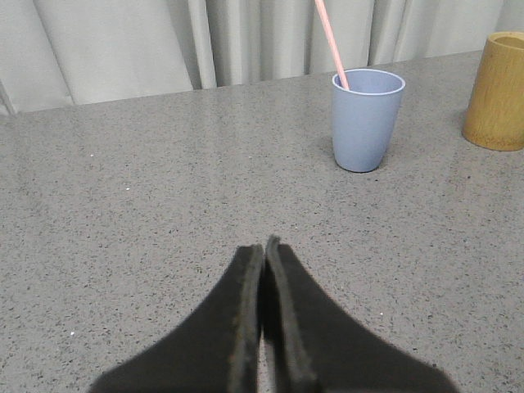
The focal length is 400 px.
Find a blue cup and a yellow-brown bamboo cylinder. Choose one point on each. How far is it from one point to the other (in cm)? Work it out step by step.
Blue cup: at (364, 110), depth ≈ 42.5 cm
Yellow-brown bamboo cylinder: at (494, 126), depth ≈ 50.4 cm
Gap across the image ≈ 18.0 cm
Depth gap = 50.4 - 42.5 = 7.9 cm
Distance = √(gap across the image² + depth gap²) = √(18.0² + 7.9²) = 19.7 cm
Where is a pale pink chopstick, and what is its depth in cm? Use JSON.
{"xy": [332, 40], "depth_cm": 45.1}
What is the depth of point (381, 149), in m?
0.464
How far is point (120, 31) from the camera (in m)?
0.628
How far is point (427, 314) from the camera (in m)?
0.315
